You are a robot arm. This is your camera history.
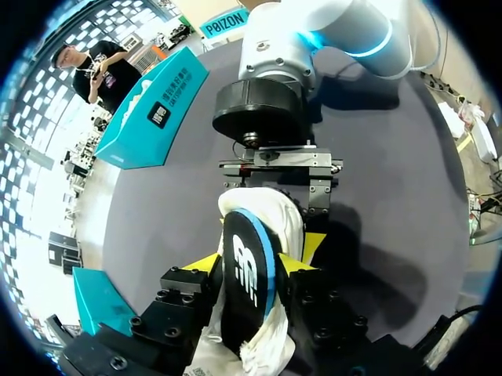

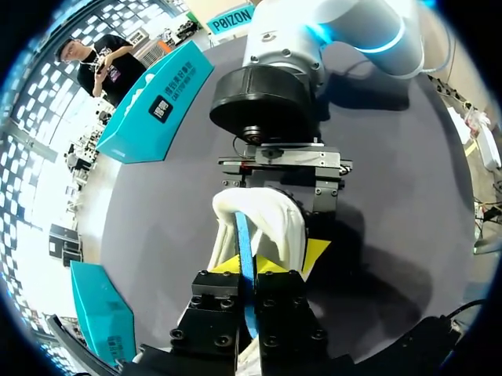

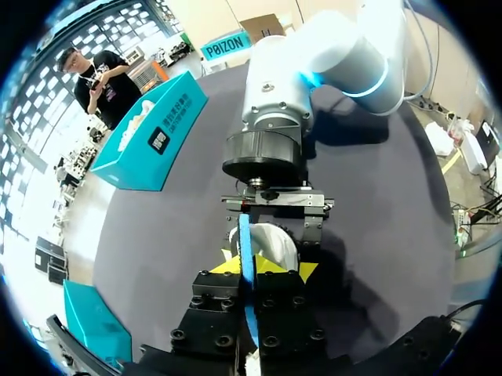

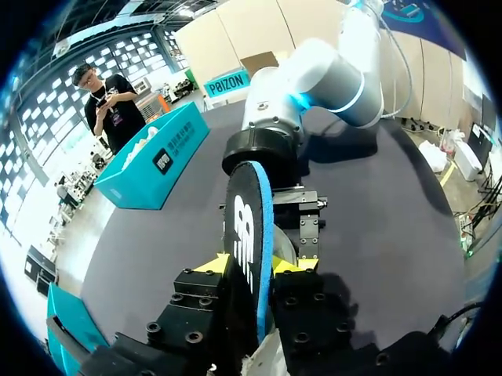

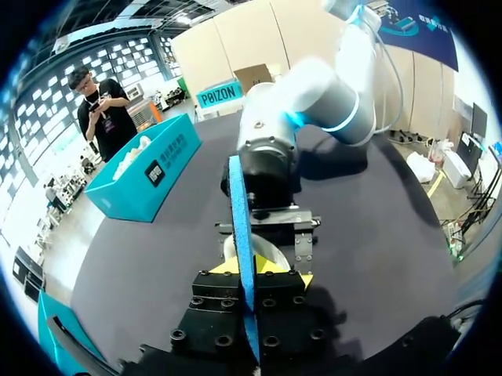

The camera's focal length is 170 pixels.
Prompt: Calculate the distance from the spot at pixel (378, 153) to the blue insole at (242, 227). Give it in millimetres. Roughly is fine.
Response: About 419 mm.

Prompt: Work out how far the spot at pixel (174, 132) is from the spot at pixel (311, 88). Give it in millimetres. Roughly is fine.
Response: About 412 mm.

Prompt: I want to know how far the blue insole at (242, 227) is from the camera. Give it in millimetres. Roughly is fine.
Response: About 92 mm.

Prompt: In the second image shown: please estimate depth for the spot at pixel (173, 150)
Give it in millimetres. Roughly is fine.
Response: About 345 mm.

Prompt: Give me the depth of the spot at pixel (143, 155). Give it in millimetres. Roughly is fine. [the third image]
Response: About 315 mm.

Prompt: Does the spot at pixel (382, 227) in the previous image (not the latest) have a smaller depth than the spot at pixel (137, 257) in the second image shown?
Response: Yes.

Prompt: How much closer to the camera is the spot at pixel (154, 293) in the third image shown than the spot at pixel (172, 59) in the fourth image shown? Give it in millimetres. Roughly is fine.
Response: 4779 mm.

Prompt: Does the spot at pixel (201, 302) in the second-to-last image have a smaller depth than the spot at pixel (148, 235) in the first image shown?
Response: Yes.

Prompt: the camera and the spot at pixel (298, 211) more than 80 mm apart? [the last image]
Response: Yes.

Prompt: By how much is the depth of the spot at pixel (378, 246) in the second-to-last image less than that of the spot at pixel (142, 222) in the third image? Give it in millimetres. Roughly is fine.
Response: 181 mm.

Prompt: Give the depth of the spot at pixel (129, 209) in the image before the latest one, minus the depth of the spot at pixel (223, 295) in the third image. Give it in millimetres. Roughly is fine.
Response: 367 mm.

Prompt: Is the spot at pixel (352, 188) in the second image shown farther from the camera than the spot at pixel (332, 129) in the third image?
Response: No.

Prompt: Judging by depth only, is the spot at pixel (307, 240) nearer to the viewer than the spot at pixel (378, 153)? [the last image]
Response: Yes.

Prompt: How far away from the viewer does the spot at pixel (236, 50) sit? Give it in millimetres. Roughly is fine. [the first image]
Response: About 456 mm.

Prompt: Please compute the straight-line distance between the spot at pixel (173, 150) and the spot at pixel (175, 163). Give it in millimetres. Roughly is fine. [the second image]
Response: About 43 mm.

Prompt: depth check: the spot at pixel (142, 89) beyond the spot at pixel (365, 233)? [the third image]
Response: Yes.

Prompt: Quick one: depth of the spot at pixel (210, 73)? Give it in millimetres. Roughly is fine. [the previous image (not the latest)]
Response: About 1831 mm.

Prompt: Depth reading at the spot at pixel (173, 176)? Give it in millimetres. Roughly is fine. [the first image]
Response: About 330 mm.

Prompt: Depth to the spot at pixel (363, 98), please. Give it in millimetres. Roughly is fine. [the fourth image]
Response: About 173 mm.

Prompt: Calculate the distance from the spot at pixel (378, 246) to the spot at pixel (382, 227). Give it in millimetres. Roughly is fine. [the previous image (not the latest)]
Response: About 31 mm.

